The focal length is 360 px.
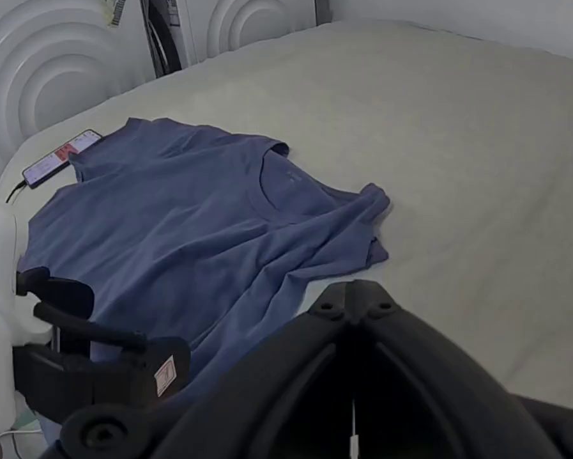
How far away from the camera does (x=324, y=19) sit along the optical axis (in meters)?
1.321

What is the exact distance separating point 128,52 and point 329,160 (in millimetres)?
723

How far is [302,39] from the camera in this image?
90.9 centimetres

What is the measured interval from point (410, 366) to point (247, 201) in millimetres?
362

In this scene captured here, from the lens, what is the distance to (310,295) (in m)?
0.317

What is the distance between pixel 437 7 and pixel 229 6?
676 mm

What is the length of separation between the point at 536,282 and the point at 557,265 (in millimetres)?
32

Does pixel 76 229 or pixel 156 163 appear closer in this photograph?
pixel 76 229

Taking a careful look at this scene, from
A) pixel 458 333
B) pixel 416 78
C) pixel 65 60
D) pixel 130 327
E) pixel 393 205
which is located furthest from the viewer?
pixel 65 60

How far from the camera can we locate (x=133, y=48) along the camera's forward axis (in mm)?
849

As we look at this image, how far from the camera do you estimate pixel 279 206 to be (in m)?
0.408

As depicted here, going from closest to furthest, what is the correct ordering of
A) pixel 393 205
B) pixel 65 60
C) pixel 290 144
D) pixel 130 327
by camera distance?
pixel 130 327 < pixel 393 205 < pixel 290 144 < pixel 65 60

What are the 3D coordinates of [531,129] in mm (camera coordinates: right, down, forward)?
(363, -134, 440)

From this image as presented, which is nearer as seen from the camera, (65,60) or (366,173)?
(366,173)

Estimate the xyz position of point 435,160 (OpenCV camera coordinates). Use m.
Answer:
(0.188, -0.083, 0.426)

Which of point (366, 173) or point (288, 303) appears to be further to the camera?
point (366, 173)

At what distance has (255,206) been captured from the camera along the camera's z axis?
41.2 cm

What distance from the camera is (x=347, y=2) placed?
1.184m

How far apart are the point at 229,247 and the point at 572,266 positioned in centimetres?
33.2

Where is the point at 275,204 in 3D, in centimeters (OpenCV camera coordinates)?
(-1.3, -2.8, 41.1)

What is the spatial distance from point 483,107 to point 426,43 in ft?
1.306

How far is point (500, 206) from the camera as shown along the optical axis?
0.347m

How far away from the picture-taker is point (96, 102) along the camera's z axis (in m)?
0.856
